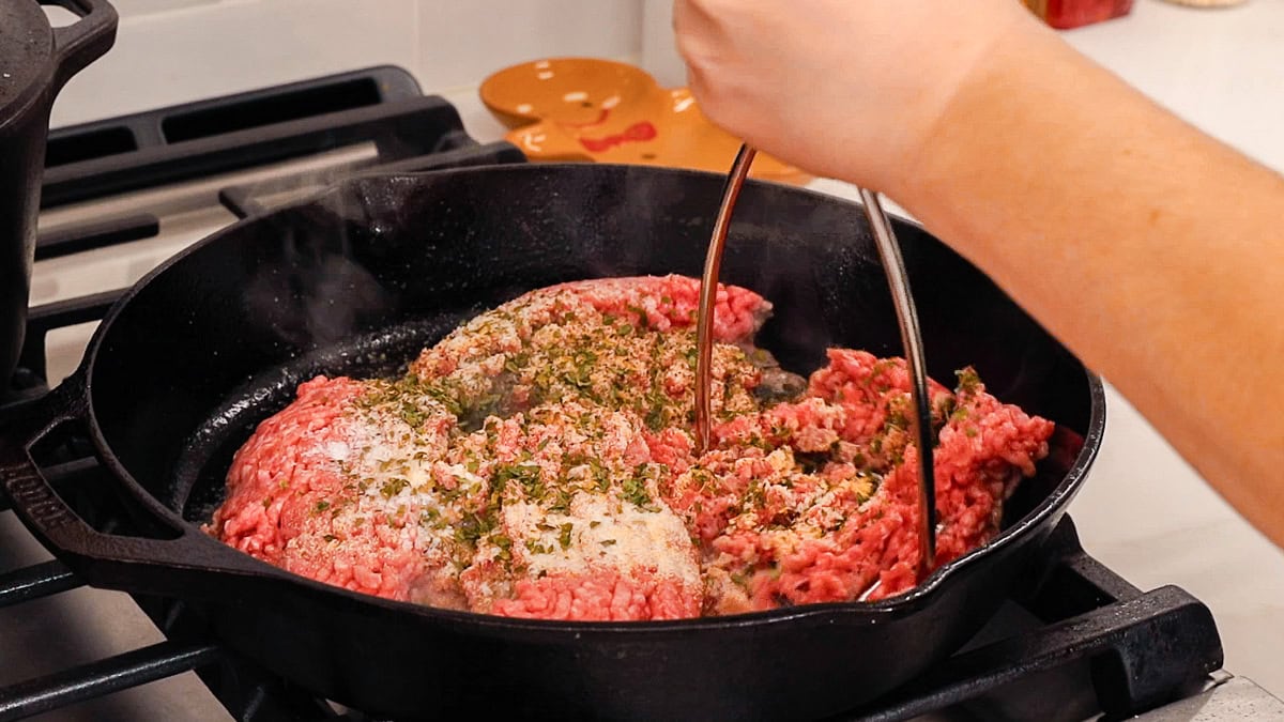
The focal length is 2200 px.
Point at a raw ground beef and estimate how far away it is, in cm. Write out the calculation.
Position in the image: (617, 469)
Opposite edges: (232, 475), (1041, 456)
Size in the image = √((1041 − 232)² + (475 − 456)²) = 809 px
Physical size ≈ 28.0 cm
Distance = focal length × physical size / size in the image = 2200 × 28.0 / 809 = 76.1 cm
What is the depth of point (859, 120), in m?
0.590
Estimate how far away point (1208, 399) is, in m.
0.545
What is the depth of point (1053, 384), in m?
0.783
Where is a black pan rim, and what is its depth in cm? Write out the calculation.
Position in the image: (561, 626)
Opposite edges: (91, 356), (1061, 510)
Size in the image = √((1061 − 91)² + (510 − 356)²) = 982 px
Physical size ≈ 27.8 cm
Distance = focal length × physical size / size in the image = 2200 × 27.8 / 982 = 62.3 cm
